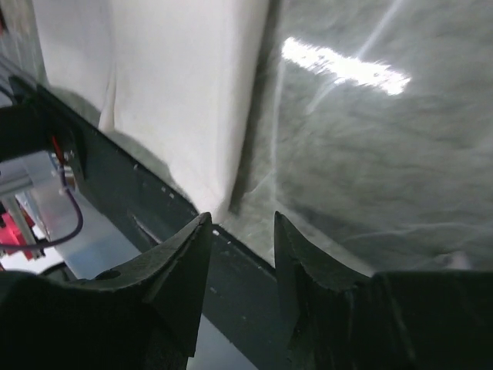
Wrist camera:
From where this photo was taken, how far away is the cream-white cloth at (x=168, y=73)? No need to be exact.
19 cm
left or right for the cream-white cloth at (x=168, y=73)
left
